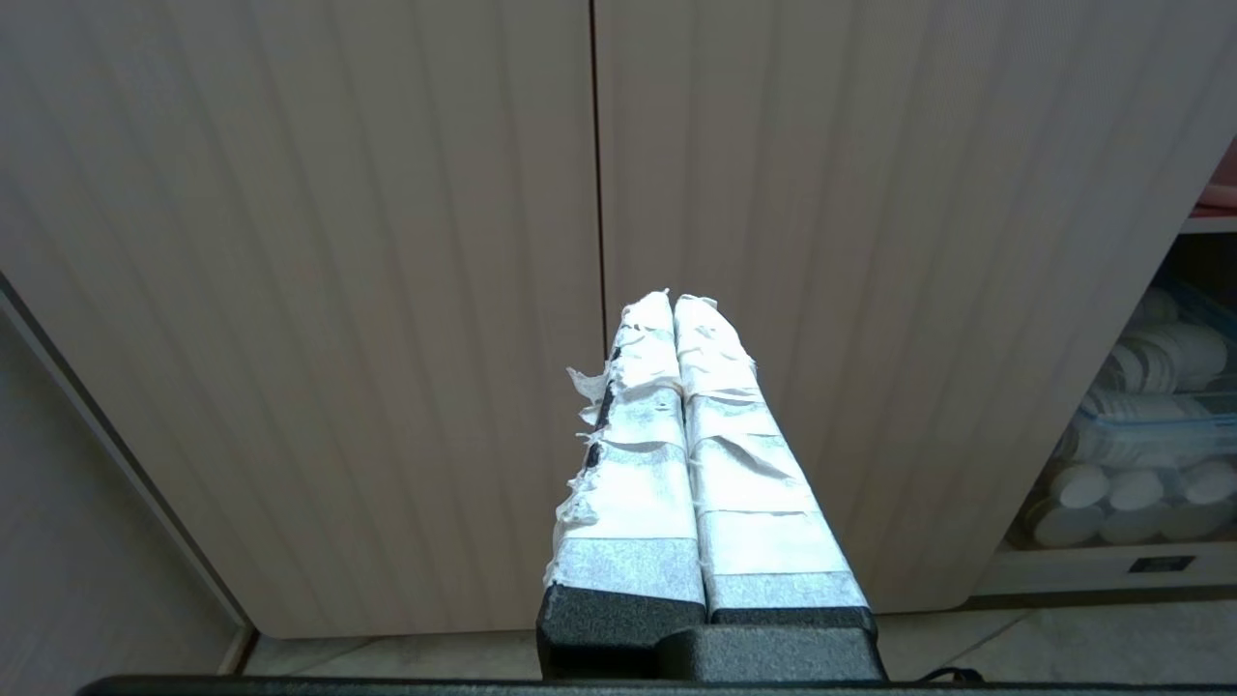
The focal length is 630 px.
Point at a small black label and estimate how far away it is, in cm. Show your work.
Position in the image: (1157, 564)
Endpoints: (1131, 565), (1189, 563)
Size in the image = √((1189 − 1131)² + (565 − 563)²) = 58 px
Real size ≈ 6.9 cm
Depth = focal length × real size ÷ size in the image = 630 × 6.9 ÷ 58 = 74.9 cm
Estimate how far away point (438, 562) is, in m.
0.662
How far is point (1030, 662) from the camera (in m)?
0.757
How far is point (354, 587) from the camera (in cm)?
68.7
